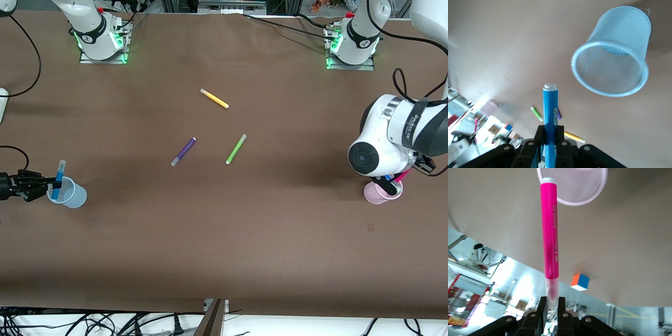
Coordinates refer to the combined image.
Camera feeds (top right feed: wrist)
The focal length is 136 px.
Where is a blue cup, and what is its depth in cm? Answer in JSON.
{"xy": [612, 59], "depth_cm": 23.3}
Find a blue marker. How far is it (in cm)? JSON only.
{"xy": [550, 112], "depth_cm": 13.5}
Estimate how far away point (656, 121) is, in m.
0.331
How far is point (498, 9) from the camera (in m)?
0.296
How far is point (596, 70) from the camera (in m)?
0.215
